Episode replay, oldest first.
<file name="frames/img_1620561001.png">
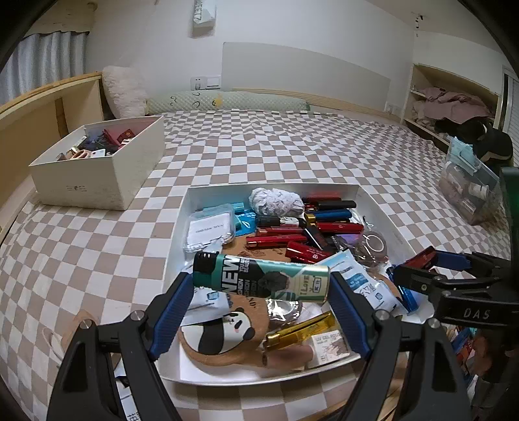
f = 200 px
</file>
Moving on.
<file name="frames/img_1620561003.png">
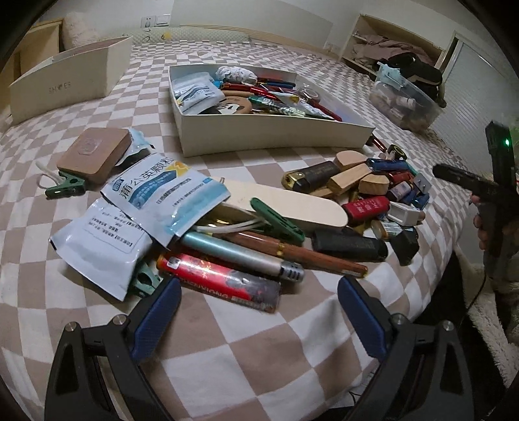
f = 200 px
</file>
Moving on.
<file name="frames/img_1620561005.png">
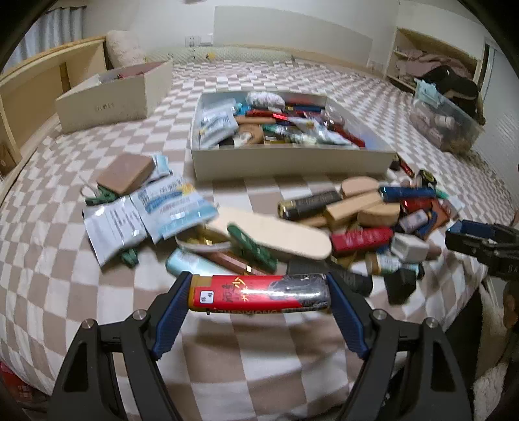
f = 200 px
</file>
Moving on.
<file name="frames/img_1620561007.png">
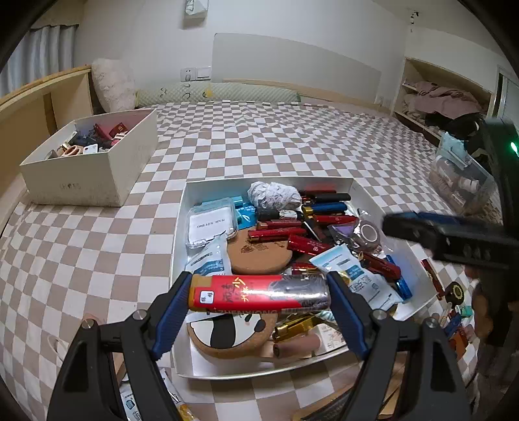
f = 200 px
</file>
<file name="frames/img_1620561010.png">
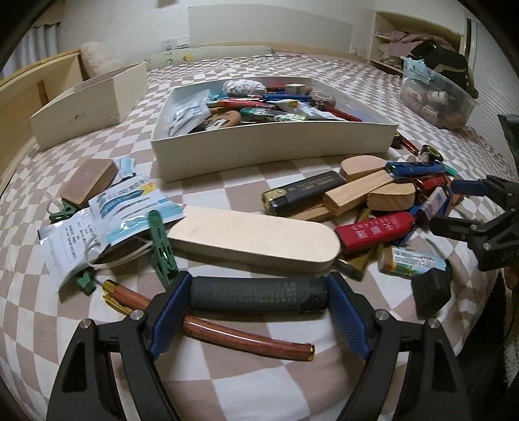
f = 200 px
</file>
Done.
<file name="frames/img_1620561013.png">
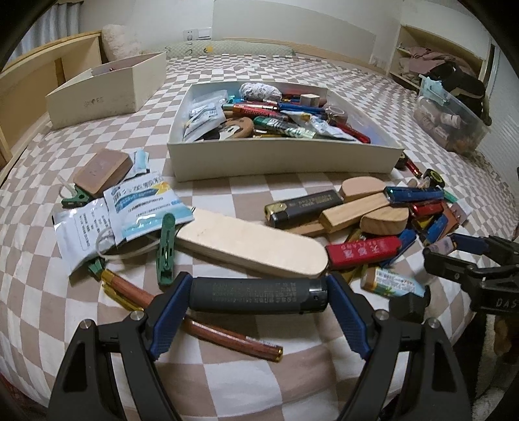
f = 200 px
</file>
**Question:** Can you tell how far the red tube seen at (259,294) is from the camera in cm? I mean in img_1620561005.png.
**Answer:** 10.1

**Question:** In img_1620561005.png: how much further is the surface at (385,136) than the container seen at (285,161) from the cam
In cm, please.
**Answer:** 16.3

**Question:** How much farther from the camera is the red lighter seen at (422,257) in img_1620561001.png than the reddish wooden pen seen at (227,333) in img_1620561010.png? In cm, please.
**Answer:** 5.4

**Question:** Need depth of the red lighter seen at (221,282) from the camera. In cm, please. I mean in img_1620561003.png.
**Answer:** 11.0

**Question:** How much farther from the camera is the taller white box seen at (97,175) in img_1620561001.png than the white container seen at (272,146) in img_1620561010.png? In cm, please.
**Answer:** 6.8

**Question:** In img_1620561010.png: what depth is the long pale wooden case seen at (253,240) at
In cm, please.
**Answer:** 12.6

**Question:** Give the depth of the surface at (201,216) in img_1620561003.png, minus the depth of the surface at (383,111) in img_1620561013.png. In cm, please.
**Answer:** -35.2

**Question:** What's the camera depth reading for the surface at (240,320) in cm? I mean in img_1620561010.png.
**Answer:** 10.3

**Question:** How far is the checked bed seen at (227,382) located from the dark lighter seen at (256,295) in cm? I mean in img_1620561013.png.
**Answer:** 6.0

